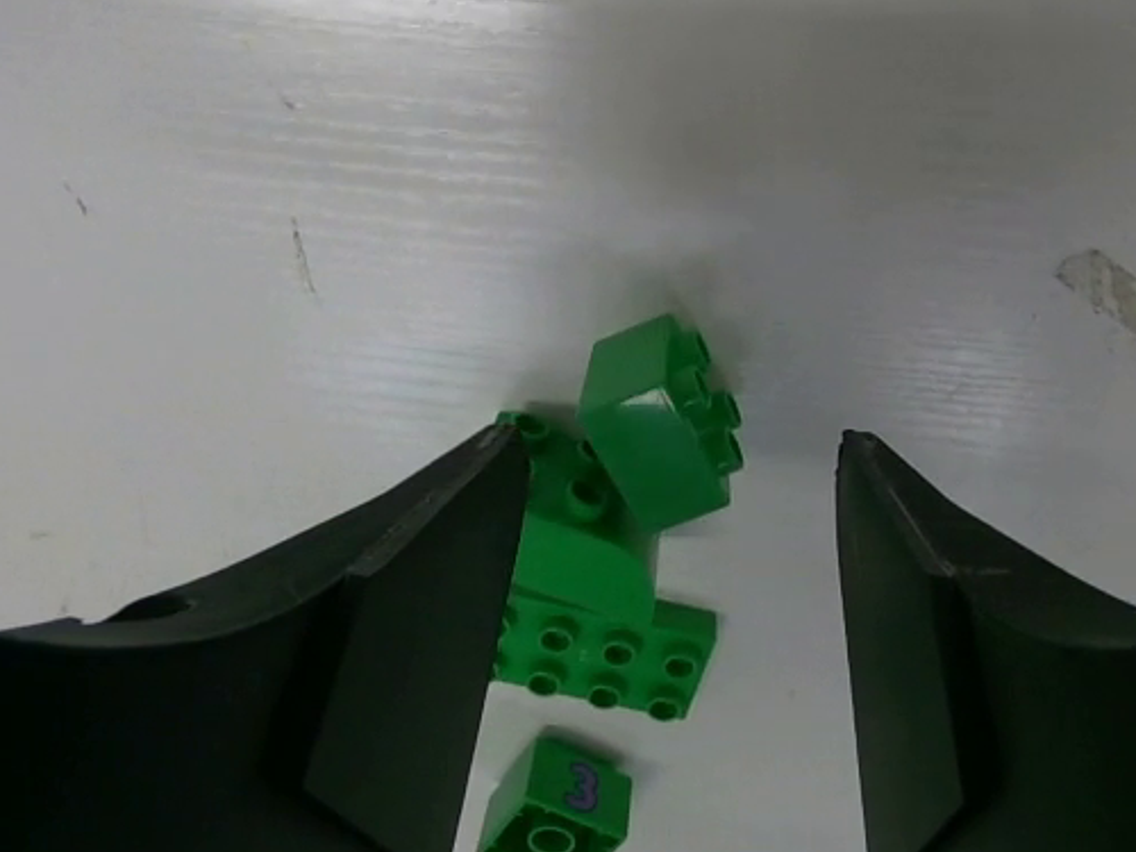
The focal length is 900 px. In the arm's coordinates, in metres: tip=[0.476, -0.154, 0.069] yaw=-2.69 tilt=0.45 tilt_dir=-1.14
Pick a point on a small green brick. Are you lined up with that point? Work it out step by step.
Small green brick: at (660, 426)
Spot straight below the gripper: (670, 383)
Error right in the picture ≈ -0.003 m
Error up in the picture ≈ -0.008 m
Picture right, in the arm's axes = (cos(yaw), sin(yaw)) = (cos(-2.69), sin(-2.69)) = (-0.900, -0.436)
Picture up, in the arm's axes = (-sin(yaw), cos(yaw)) = (0.436, -0.900)
Move = error right × picture right + error up × picture up = -0.003 × (-0.900, -0.436) + (-0.008) × (0.436, -0.900) = (-0.001, 0.009) m
New position = tip + move = (0.476, -0.154) + (-0.001, 0.009) = (0.475, -0.145) m
Length of the move = √((-0.001)² + 0.009²) = 0.009 m
Lined up (within 0.02 m)? 0.009 < 0.02, so yes
